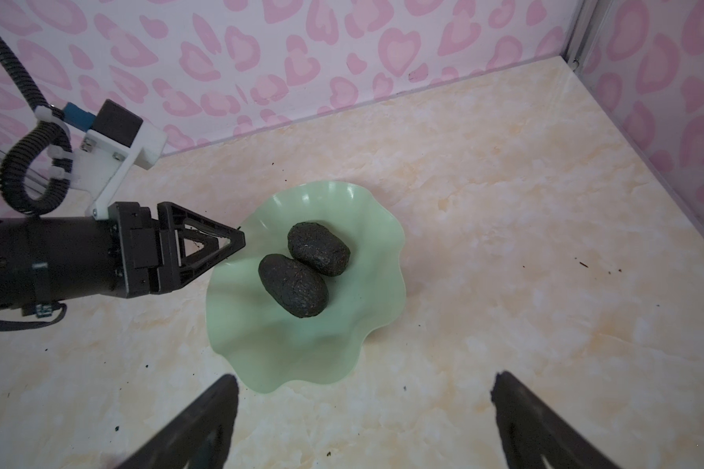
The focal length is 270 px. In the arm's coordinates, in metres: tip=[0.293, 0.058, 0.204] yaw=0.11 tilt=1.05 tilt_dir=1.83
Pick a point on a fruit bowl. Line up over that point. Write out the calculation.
Fruit bowl: pixel (277, 348)
Where the gripper would land: (410, 403)
Gap right in the picture ≈ -0.135 m
Gap up in the picture ≈ 0.048 m
Picture right, in the arm's axes = (cos(yaw), sin(yaw)) = (cos(0.11), sin(0.11)) = (0.994, 0.110)
Picture up, in the arm's axes = (-sin(yaw), cos(yaw)) = (-0.110, 0.994)
Move = gap right × picture right + gap up × picture up = -0.135 × (0.994, 0.110) + 0.048 × (-0.110, 0.994) = (-0.139, 0.033) m
New position = tip + move = (0.293, 0.058) + (-0.139, 0.033) = (0.154, 0.091) m
Length of the move = √((-0.139)² + 0.033²) = 0.143 m
Lined up to begin with (within 0.02 m)? 0.143 ≥ 0.02, so no
